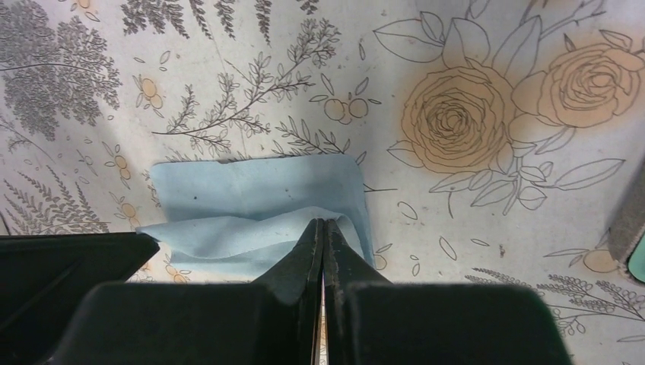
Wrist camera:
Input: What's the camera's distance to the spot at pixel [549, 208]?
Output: It's roughly 4.9 inches from the lens.
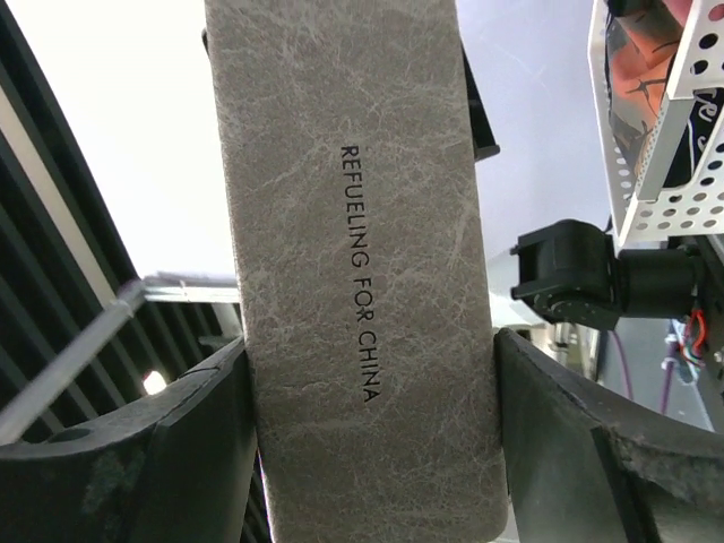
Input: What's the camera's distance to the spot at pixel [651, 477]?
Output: It's roughly 2.1 inches from the lens.
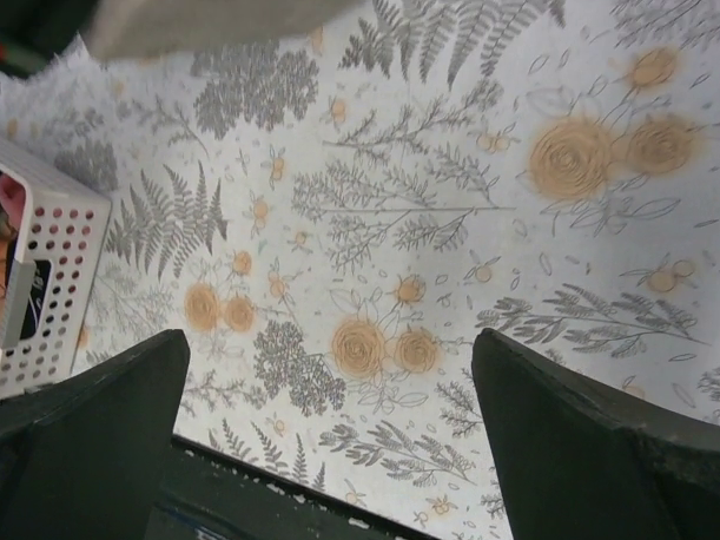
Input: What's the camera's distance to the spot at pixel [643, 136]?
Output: It's roughly 10.5 inches from the lens.
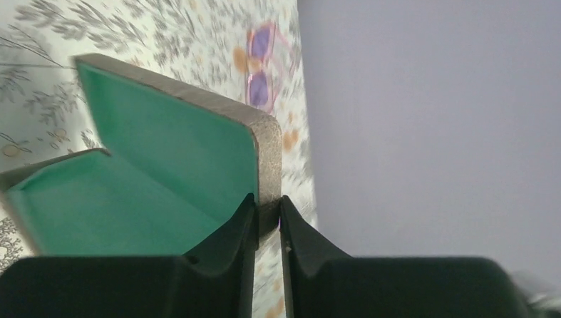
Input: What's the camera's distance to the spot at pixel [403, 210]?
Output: It's roughly 26.2 inches from the lens.
